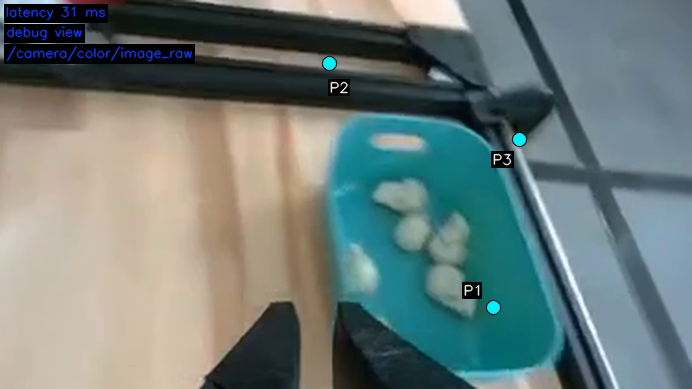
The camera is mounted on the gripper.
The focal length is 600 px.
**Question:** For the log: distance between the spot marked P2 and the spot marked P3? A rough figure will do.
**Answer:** 16 centimeters

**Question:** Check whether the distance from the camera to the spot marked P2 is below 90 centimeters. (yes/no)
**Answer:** yes

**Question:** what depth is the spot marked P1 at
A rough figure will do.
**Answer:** 35 centimeters

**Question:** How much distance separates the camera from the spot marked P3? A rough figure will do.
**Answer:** 49 centimeters

